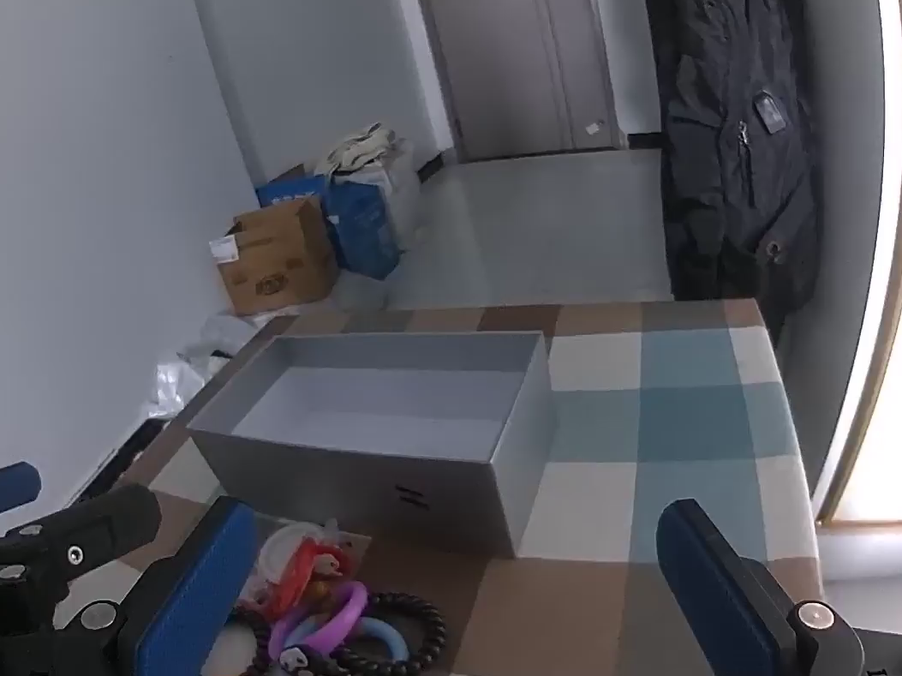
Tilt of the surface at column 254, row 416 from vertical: 3°
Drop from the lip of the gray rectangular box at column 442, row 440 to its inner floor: 5.9 cm
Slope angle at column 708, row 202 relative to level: 85°
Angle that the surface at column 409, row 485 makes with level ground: 89°
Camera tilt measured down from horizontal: 30°
